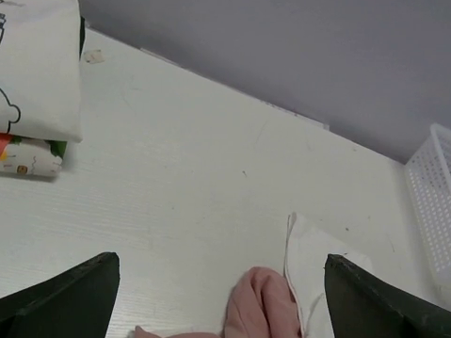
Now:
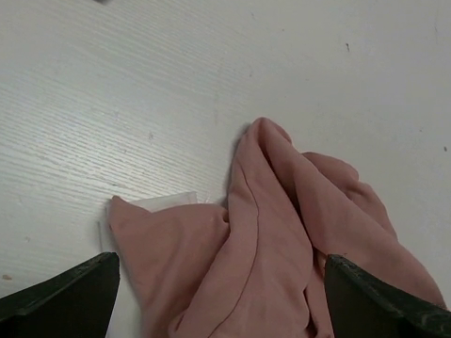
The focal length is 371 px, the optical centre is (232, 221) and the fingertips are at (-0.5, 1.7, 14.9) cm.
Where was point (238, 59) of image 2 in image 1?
[160, 199]
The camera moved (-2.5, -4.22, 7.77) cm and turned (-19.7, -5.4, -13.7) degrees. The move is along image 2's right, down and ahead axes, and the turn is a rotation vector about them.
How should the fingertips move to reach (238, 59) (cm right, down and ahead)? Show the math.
Same point in image 1: (160, 199)
Lens distortion: small
With the camera's turn undone = (160, 199) rotated by (19.7, 5.4, 13.7) degrees = (215, 51)
Shift in x = 215 - 238 = -23 px
Pixels from centre = 215 - 232 = -17 px
Depth = (focal length * move right - pixels from centre * move ahead) / shift = (371 * (-2.5) - (-17) * 7.77) / (-23) = (-927.5 - (-132.09)) / (-23) = -795.41 / (-23) = 34.6 cm
Right of the camera = (x - centre x) * depth / focal length = (238 - 232) * 34.6 / 371 = 0.6 cm
Down from the camera = (y - centre y) * depth / focal length = (59 - 221) * 34.6 / 371 = -15.1 cm
From the fingertips = (right, down, depth) - fingertips = (0.6, -15.1, 34.6) - (-0.5, 1.7, 14.9) = (1.1, -16.8, 19.7) cm
Between the fingers? no
